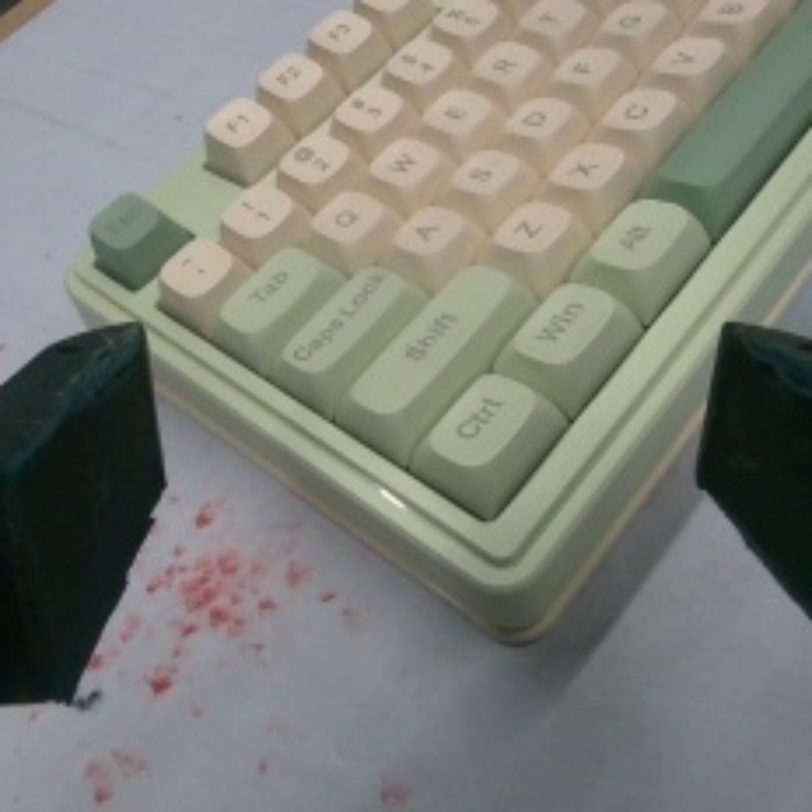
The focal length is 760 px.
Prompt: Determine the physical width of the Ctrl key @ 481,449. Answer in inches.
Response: 0.7 in

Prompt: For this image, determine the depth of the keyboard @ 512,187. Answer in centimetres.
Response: 15.6 cm

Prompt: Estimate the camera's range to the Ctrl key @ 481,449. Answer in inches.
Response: 4.8 in

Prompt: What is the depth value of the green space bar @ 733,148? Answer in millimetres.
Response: 145 mm

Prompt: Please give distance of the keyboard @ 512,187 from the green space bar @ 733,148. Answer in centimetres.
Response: 4.2 cm

